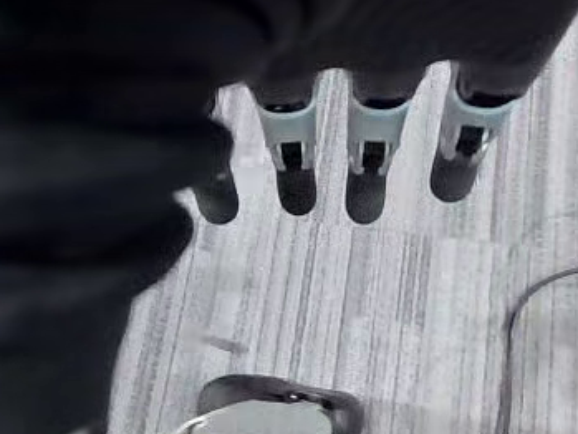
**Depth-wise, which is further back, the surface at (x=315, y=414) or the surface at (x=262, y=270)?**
It's the surface at (x=262, y=270).

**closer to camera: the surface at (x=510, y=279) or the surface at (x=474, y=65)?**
The surface at (x=474, y=65) is closest.

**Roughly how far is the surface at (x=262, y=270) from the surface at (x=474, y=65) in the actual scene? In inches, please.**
Around 21.3 in, point to point.

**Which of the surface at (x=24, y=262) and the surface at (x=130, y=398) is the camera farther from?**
It would be the surface at (x=130, y=398).

